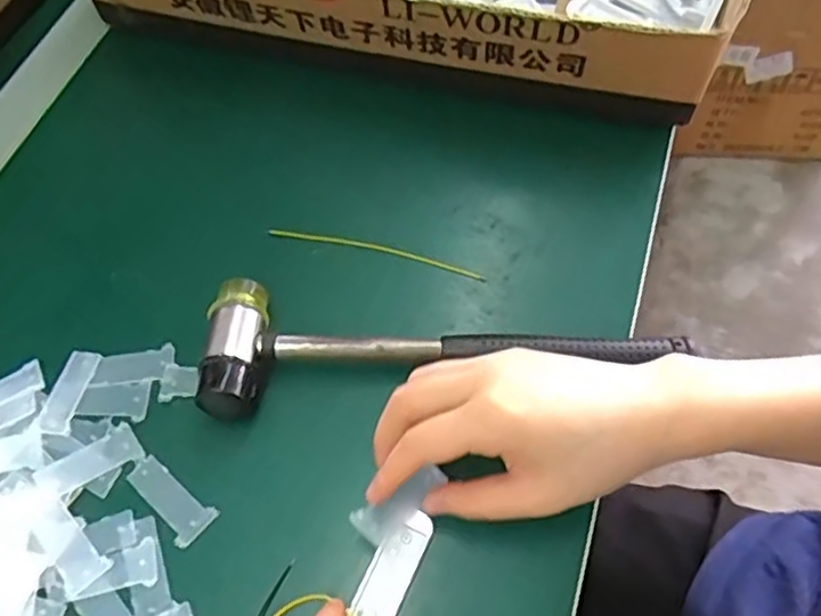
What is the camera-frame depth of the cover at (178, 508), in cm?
35.0
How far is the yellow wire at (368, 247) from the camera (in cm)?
41.4
